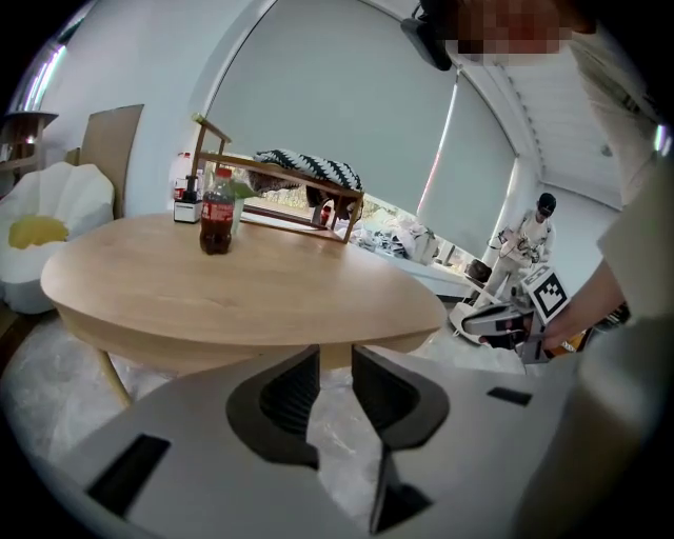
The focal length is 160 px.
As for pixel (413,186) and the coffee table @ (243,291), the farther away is pixel (413,186).
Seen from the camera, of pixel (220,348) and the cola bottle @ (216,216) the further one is the cola bottle @ (216,216).
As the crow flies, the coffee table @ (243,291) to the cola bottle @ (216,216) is 14.7 centimetres.
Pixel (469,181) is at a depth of 129.5 centimetres.
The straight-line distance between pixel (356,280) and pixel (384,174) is 106.2 centimetres.
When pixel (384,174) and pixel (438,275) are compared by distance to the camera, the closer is pixel (384,174).
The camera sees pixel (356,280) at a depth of 37.6 centimetres.
